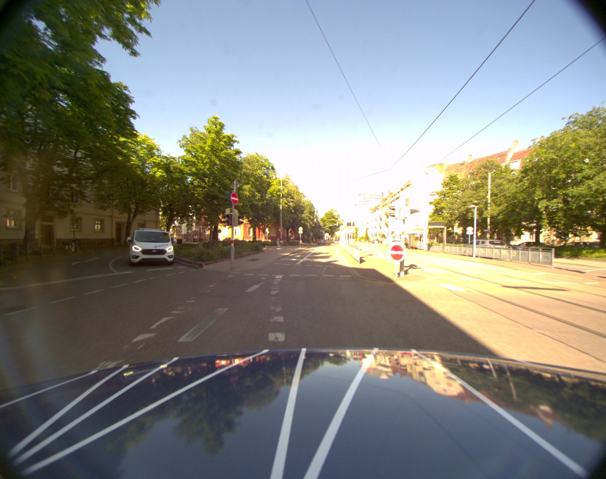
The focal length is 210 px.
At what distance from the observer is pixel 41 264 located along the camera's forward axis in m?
11.8

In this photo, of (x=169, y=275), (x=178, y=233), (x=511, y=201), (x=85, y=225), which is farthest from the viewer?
(x=178, y=233)

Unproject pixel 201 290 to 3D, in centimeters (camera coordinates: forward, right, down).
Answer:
(691, -334, 156)

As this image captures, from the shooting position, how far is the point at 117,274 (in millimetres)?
9403

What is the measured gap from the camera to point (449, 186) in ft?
132

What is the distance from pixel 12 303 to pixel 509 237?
204ft

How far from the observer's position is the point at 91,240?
2551 cm

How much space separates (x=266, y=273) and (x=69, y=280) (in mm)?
7406

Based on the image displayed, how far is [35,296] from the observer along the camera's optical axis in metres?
6.04

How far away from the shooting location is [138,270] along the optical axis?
412 inches

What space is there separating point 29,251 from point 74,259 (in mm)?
3231

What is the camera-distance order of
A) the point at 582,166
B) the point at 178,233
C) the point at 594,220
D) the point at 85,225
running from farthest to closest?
the point at 178,233, the point at 85,225, the point at 594,220, the point at 582,166

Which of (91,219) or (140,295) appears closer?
(140,295)

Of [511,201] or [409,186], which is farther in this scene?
[409,186]

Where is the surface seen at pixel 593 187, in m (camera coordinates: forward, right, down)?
(12.27, 16.72, -3.11)

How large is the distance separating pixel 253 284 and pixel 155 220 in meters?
36.7

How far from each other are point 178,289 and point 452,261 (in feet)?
59.8

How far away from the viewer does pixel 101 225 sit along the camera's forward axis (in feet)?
89.1

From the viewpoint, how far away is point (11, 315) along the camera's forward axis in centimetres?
475

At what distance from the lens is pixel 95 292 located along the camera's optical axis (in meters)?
6.52

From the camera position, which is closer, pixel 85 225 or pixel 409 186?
pixel 85 225

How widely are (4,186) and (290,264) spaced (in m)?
23.4

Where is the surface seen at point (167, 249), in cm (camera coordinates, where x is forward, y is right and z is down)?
(1137, -734, 40)
